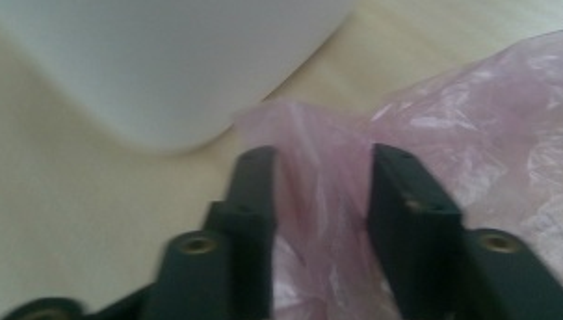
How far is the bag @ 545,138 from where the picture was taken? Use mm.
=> About 107 mm from the camera.
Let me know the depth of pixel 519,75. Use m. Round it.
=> 0.12 m, roughly.
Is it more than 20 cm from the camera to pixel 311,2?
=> No
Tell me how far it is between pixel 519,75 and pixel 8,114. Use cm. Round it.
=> The distance is about 17 cm.
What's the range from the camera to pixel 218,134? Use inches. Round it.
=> Approximately 5 in.
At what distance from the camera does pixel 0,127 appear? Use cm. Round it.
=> I'd say 14 cm.
